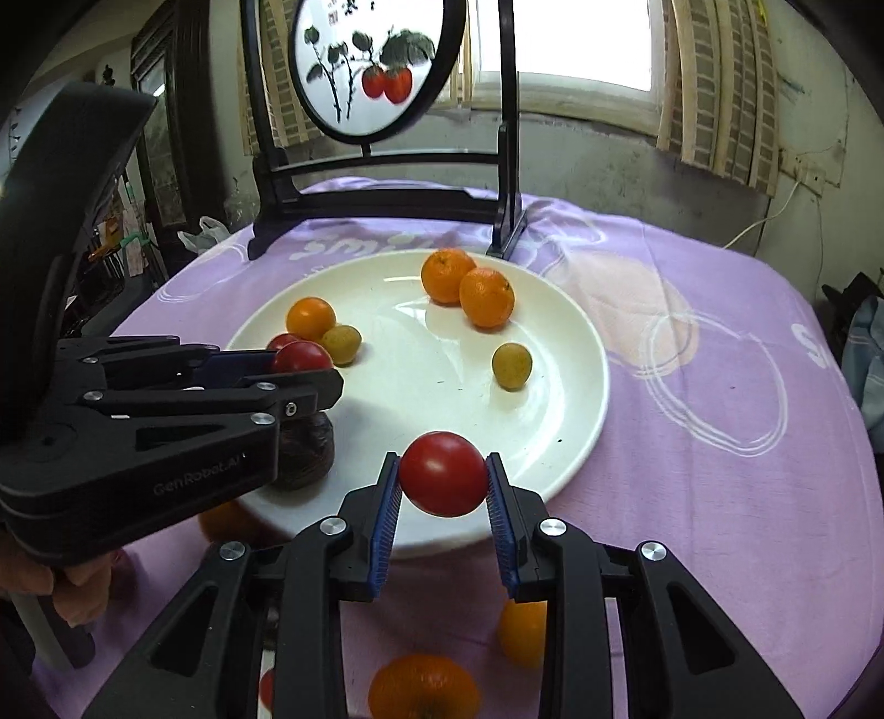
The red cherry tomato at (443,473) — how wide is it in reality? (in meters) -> ~0.027 meters
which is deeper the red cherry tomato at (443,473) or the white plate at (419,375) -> the white plate
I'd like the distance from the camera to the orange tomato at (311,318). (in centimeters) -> ~22.6 centimeters
